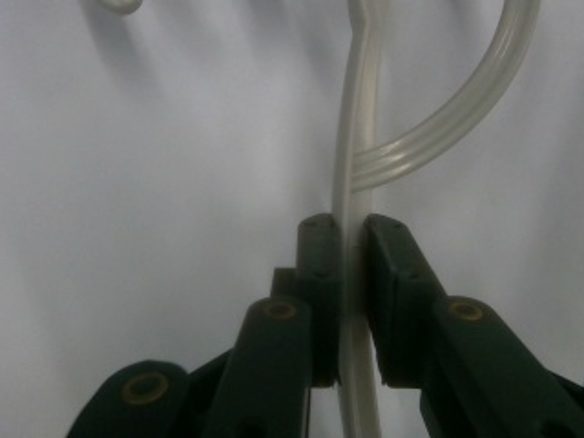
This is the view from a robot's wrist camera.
Give me the depth of point (323, 351).
a. 38 mm
b. 72 mm
b
Pick the nearer of point (77, 250) and the bar at (354, 183).
a. the bar at (354, 183)
b. point (77, 250)
a
Checking: how far is point (515, 258) from my camera right now?
a. 131 mm
b. 190 mm
a
Camera-to-point (334, 26) range?
a. 27 mm
b. 47 mm
c. 135 mm
d. 79 mm
c
how far away is point (145, 66) from the camera in this shot
a. 355 mm
b. 220 mm
c. 85 mm
d. 136 mm
d
